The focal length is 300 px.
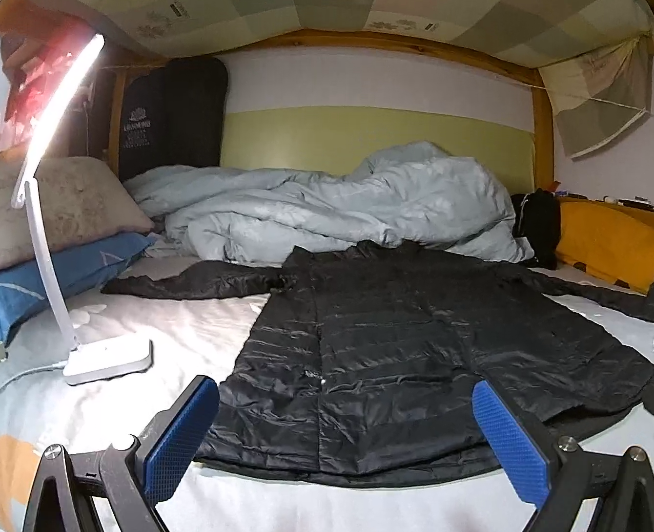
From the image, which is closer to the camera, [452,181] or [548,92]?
[452,181]

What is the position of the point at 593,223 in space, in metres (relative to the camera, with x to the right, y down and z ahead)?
(0.839, -0.162, 0.667)

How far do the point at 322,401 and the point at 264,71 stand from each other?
121.5cm

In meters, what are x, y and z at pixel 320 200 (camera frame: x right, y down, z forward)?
(-0.021, -0.197, 0.883)

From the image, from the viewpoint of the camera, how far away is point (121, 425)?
7.80 inches

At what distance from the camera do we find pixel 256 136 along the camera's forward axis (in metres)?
1.08

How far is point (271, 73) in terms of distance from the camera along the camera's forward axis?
40.01 inches

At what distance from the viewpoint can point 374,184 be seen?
0.86 meters

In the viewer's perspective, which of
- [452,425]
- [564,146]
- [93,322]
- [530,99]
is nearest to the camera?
[452,425]

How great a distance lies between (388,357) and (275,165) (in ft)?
3.23

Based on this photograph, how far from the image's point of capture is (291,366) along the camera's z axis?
30.7cm

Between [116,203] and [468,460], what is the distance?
3.271ft

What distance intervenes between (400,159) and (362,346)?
2.856 ft

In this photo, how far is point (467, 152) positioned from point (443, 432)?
1.22m

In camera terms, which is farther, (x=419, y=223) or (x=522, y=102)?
(x=522, y=102)

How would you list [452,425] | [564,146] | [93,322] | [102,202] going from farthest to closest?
[564,146]
[102,202]
[93,322]
[452,425]

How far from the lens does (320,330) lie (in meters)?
0.39

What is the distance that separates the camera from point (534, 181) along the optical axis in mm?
1136

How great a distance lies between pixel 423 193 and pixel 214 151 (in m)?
0.80

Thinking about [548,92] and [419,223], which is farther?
[548,92]

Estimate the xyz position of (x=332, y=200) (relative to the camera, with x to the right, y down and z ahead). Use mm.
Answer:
(15, -195, 873)

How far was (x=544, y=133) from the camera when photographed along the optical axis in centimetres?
104.1

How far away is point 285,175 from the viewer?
0.93m
